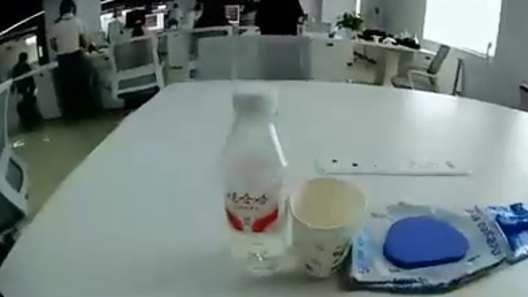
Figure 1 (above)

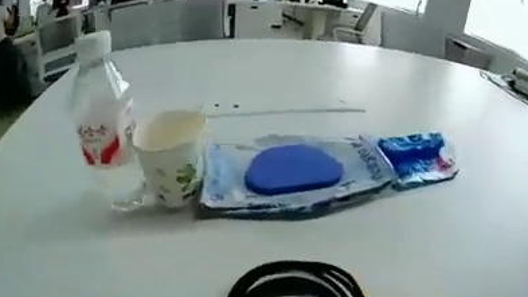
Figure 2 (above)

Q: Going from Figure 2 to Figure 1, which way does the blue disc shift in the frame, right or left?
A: right
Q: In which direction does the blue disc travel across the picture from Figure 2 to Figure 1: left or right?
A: right
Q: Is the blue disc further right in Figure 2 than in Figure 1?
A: no
